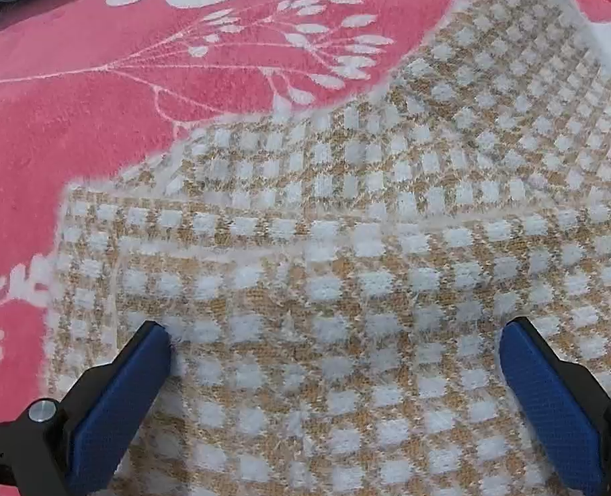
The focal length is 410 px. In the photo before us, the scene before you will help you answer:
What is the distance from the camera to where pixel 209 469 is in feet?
0.304

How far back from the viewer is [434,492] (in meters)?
0.083

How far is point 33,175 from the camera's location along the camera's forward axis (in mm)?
192

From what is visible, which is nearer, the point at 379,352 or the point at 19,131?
the point at 379,352

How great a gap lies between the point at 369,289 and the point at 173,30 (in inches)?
9.96

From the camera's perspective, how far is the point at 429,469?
3.38 inches

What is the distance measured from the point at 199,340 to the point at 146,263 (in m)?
0.029

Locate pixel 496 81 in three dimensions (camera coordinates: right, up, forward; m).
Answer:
(0.074, 0.064, 0.139)

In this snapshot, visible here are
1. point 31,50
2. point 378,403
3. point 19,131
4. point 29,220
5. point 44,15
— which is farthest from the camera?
point 44,15

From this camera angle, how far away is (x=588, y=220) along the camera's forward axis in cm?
9.8

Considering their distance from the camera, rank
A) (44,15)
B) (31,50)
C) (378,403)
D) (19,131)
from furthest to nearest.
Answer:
(44,15) > (31,50) > (19,131) > (378,403)

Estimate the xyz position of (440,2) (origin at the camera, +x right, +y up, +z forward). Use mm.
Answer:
(88, 162, 228)

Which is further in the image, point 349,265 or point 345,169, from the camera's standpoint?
point 345,169

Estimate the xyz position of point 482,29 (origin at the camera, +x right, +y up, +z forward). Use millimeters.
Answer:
(69, 86, 136)

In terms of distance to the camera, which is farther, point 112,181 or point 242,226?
point 112,181

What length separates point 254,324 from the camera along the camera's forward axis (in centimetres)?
10.2

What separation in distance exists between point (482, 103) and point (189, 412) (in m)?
0.144

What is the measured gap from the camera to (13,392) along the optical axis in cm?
13.5

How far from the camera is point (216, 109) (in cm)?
19.9

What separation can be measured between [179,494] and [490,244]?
104 mm

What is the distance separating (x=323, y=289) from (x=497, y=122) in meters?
0.096

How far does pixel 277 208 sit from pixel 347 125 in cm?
4.2

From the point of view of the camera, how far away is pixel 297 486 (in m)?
0.089
